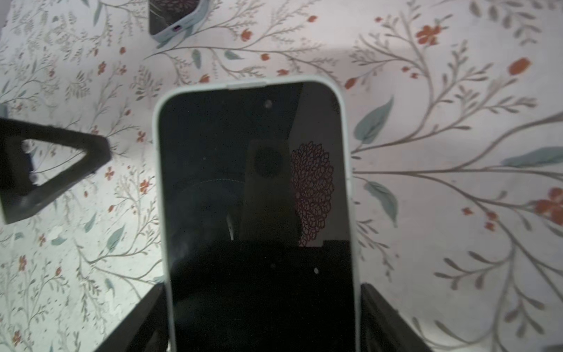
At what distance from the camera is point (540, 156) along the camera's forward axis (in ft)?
0.409

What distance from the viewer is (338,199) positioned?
87 millimetres

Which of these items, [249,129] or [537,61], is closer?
[249,129]

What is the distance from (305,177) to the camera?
3.42 inches

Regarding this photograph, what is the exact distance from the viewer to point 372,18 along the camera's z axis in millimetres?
163

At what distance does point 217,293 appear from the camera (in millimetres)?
88

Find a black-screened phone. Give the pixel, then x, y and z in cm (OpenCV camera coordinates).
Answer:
(255, 184), at (-1.0, 0.3, 8.7)

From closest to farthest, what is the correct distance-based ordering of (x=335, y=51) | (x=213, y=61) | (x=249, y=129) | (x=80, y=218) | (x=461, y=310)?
(x=249, y=129) → (x=461, y=310) → (x=335, y=51) → (x=213, y=61) → (x=80, y=218)

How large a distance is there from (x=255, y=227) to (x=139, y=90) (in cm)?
23.7

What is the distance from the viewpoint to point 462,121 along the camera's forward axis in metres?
0.138

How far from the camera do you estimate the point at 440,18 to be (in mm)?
148

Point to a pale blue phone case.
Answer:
(343, 112)

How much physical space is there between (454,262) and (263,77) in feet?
0.547

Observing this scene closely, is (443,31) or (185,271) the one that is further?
(443,31)

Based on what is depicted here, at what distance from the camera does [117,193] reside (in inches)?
9.10

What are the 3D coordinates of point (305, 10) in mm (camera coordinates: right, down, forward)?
(18, -124, 182)

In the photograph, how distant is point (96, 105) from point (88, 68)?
0.063 meters

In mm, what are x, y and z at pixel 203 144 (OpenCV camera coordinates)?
(-29, -11, 86)

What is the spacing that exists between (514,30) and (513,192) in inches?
3.29
